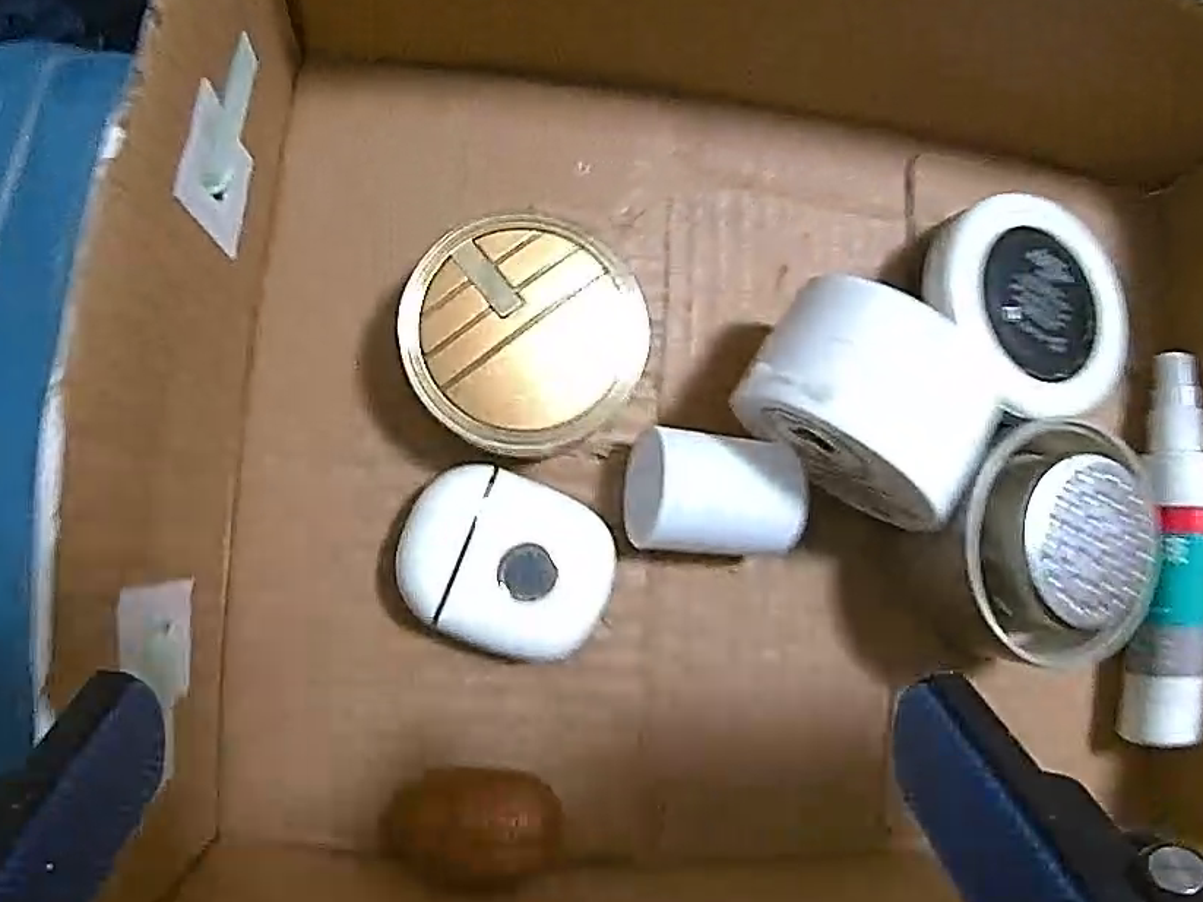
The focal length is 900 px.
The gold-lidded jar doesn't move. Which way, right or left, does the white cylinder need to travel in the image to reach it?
Left.
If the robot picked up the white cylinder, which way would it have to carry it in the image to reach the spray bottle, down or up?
Down.
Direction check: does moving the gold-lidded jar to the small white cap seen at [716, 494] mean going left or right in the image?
Right.
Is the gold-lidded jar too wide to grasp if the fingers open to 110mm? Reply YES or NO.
NO.
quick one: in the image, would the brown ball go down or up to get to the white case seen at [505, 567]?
Up.
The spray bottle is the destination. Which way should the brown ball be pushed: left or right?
Right.
